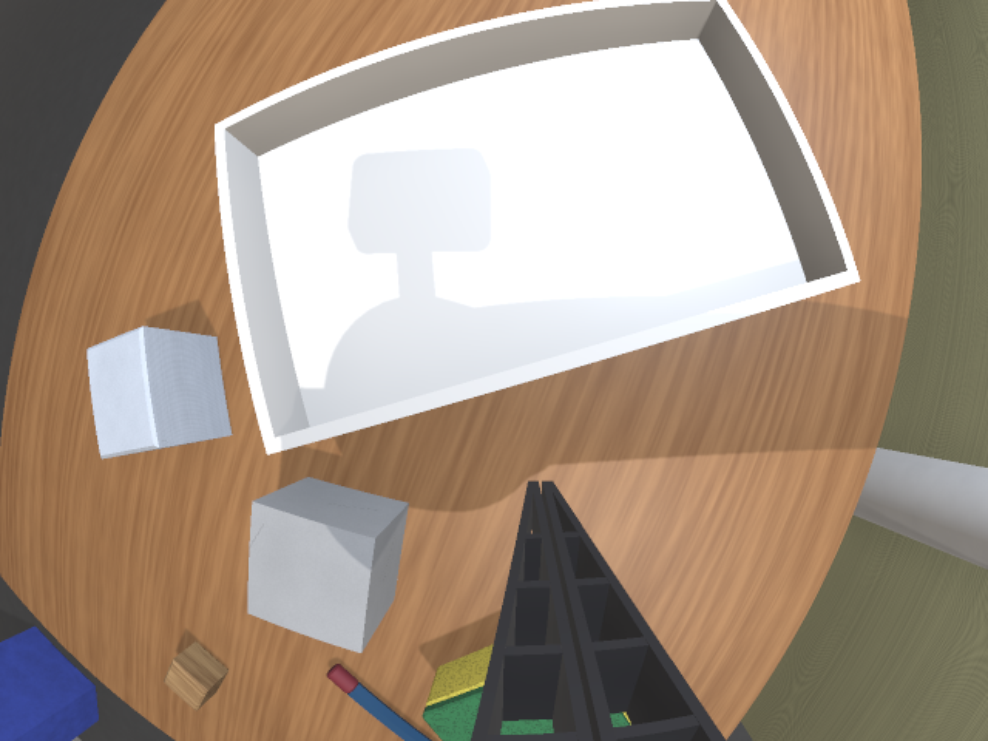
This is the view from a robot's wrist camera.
**Gripper fingertips — closer to the block near (x=156, y=391) or the tray near (x=511, y=209)? Answer in a sentence.**
When the block near (x=156, y=391) and the tray near (x=511, y=209) are compared by distance to the fingertips, the closer is the tray.

**Given the gripper's current pointing direction, how far ahead of the fingertips is the block near (x=195, y=675)? Answer in a sentence.**
In the gripper's forward direction, the gap from the tips to the block near (x=195, y=675) measures 0.6 centimetres.

**Which way must you shift to be aligned with the block near (x=195, y=675): left or right? Answer in a sentence.**
In the photo, the block near (x=195, y=675) is found to the left of the gripper.

**How far would my fingertips travel in a straight line to get to the cube near (x=324, y=561)? Answer in a sentence.**
The cube near (x=324, y=561) sits 7.7 centimetres from the gripper's fingertips.

**How far do I need to slide sideways to line up with the point at (x=357, y=680)? Answer in a sentence.**
To line the gripper up with the point at (x=357, y=680), it needs to move 8.0 centimetres left.

**Say whether the point at (x=609, y=388) is less than 10 centimetres from the pincer tips. Answer yes or no.**
yes

**What distance is the point at (x=593, y=340) from the robot's fingertips? Reply in plain English.**
Straight-line range from the fingertips to the point at (x=593, y=340): 7.6 centimetres.

